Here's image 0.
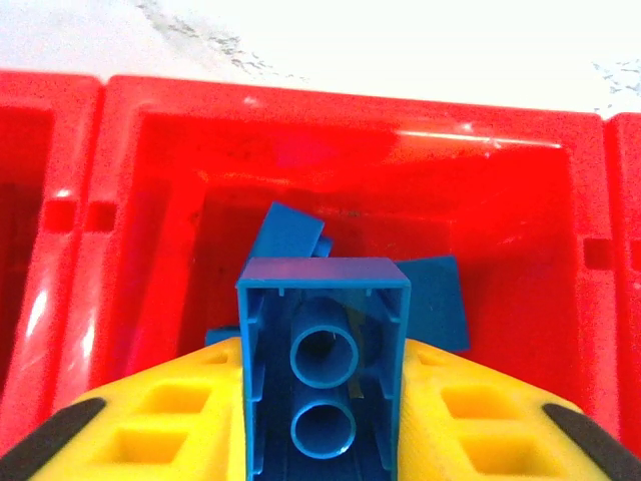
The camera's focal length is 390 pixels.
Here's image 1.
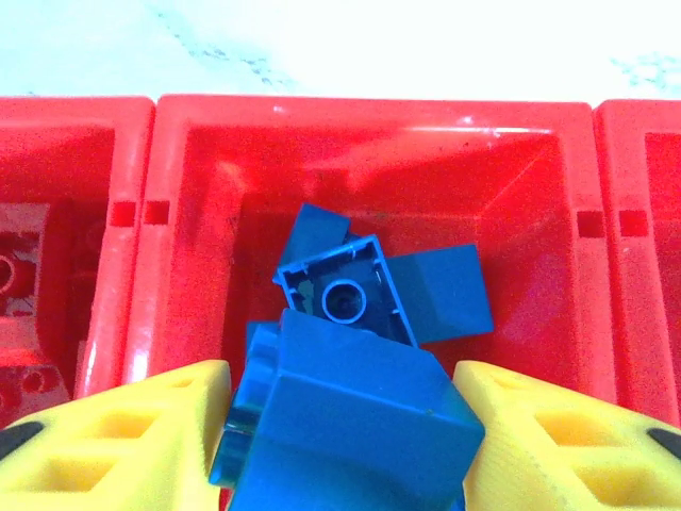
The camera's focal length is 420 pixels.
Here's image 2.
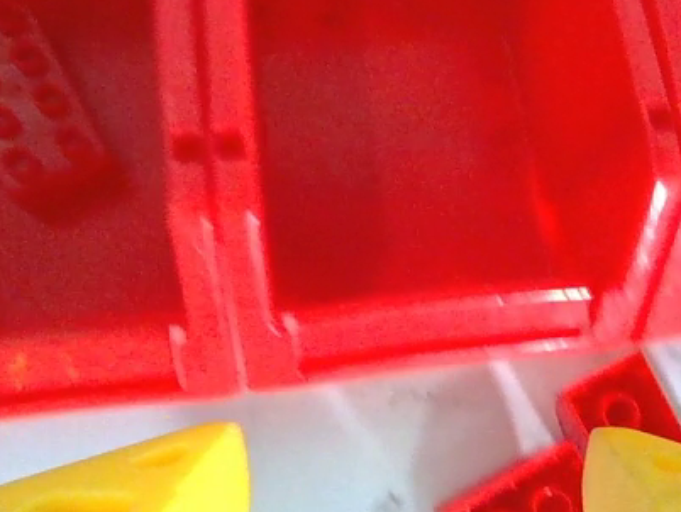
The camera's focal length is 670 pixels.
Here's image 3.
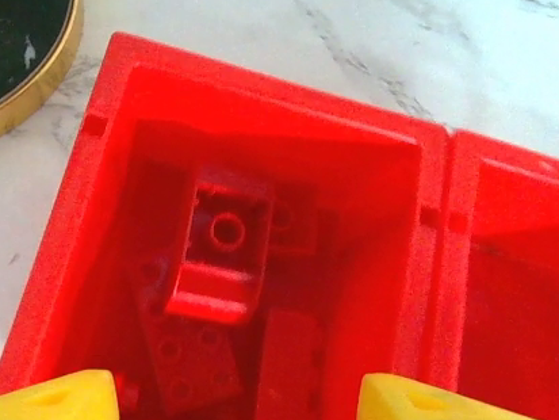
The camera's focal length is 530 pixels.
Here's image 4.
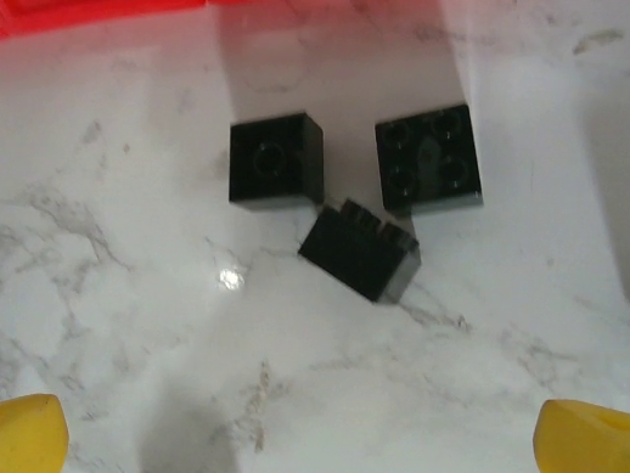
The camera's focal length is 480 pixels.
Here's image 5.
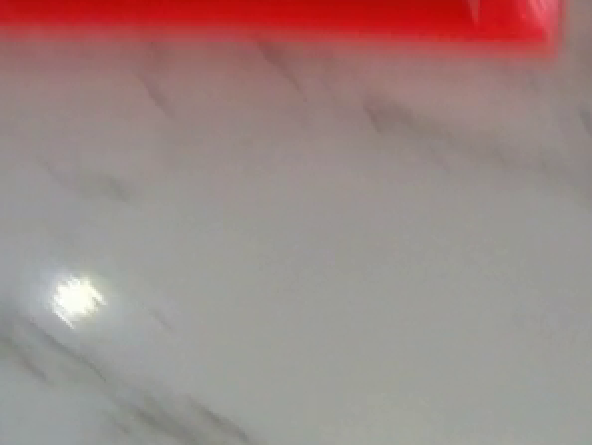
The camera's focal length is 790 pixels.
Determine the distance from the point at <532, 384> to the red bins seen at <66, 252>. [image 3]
approx. 220mm
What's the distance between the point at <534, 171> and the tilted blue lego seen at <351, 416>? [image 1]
approx. 94mm
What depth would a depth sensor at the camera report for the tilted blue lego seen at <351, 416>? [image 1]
approx. 71mm
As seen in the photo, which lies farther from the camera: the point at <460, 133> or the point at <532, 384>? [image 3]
the point at <532, 384>
